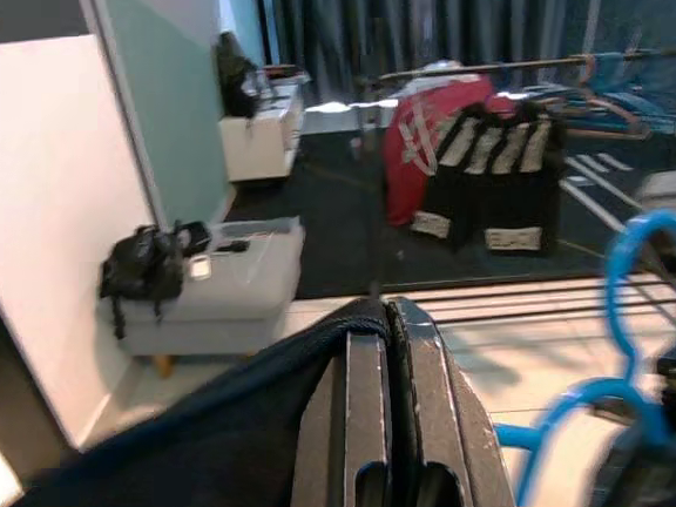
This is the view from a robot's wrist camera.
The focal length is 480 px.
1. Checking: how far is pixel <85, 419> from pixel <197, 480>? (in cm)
It comes to 116.8 cm.
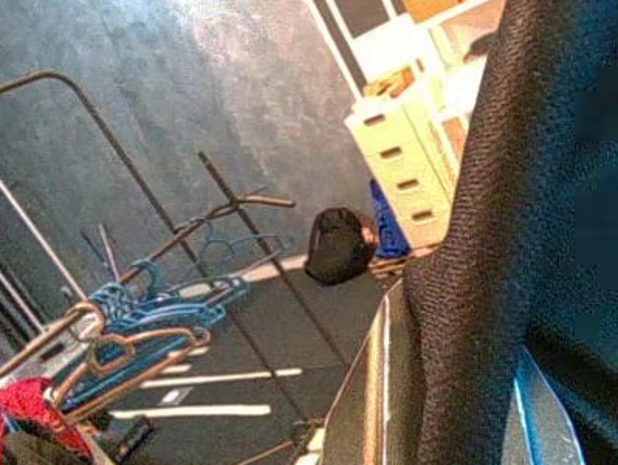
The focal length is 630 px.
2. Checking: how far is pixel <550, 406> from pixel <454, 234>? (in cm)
It comes to 2.2 cm.
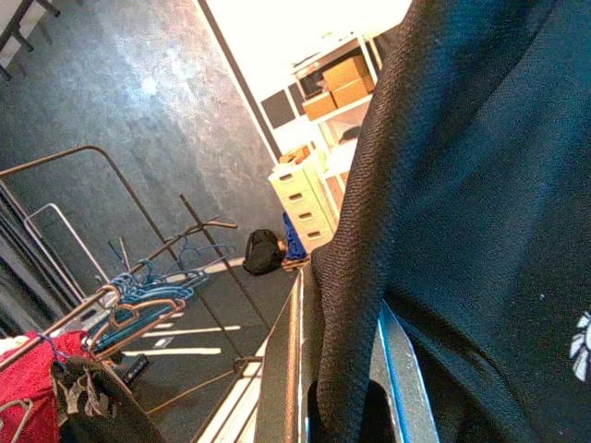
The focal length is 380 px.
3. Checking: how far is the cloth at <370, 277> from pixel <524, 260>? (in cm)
It comes to 6.6 cm.
